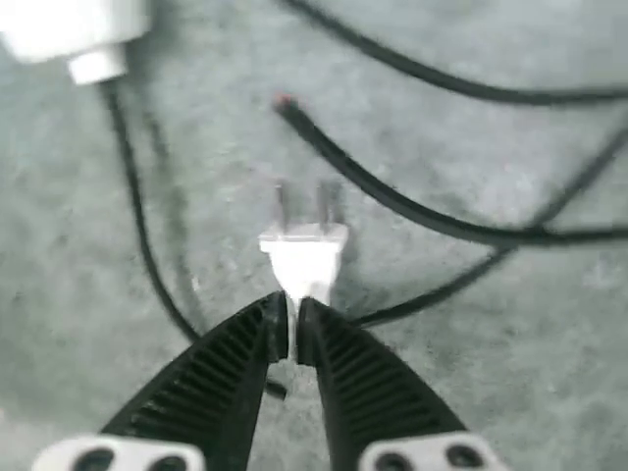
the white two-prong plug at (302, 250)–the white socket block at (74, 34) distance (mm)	79
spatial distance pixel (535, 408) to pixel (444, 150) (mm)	101
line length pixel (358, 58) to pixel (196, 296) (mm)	96
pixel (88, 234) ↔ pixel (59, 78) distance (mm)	50
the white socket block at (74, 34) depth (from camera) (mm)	102
